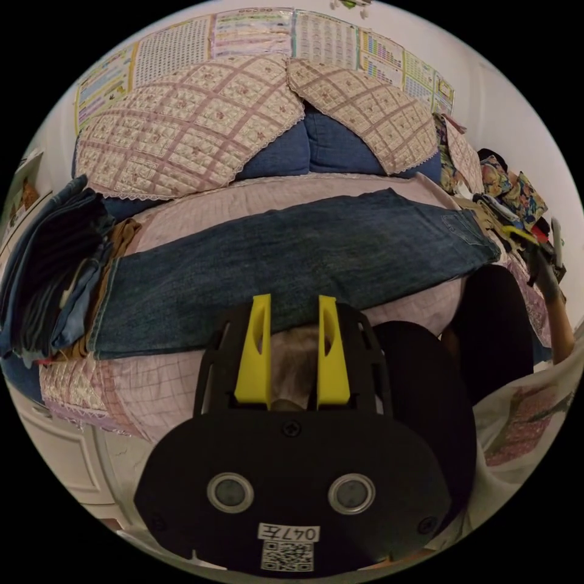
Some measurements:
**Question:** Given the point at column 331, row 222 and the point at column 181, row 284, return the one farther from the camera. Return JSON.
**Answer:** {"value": "point at column 331, row 222"}

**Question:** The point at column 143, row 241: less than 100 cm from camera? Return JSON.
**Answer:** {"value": true}

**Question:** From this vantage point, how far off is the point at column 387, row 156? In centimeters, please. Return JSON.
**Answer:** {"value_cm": 99.0}

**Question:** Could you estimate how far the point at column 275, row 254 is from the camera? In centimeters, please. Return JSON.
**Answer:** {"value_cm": 48.0}

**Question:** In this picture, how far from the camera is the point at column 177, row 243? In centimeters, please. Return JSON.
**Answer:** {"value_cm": 52.7}

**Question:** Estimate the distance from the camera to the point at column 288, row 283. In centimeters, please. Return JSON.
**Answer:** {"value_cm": 41.7}

